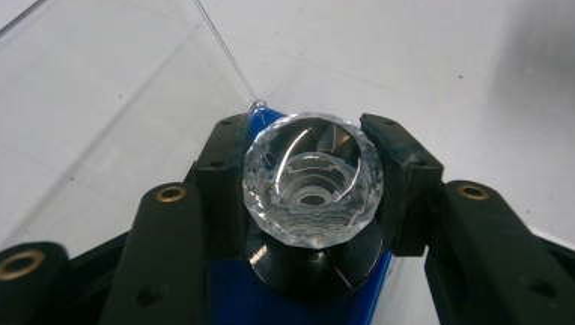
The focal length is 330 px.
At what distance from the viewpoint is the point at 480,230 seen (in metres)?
0.064

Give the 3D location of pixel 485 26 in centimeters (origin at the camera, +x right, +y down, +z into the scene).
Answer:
(12.9, -8.9, 21.0)

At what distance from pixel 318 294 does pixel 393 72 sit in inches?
5.63

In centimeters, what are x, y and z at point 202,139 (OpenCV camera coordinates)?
(-4.5, -1.2, 17.3)

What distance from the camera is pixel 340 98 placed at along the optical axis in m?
0.184

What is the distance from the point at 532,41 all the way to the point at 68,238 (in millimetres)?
283

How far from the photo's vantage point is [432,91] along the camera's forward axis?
186mm

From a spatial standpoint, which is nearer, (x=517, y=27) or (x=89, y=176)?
(x=89, y=176)

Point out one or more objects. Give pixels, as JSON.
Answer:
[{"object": "clear faceted knob", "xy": [312, 179]}]

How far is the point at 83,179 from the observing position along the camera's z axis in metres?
0.163

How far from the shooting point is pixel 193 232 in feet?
0.213

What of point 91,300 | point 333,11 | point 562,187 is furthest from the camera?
point 333,11

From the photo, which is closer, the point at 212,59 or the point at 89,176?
the point at 89,176

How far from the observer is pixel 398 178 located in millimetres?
83

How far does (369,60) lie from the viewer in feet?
0.648

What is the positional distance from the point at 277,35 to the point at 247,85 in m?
0.045

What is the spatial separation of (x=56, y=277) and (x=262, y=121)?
114 mm

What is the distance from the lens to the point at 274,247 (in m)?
0.104
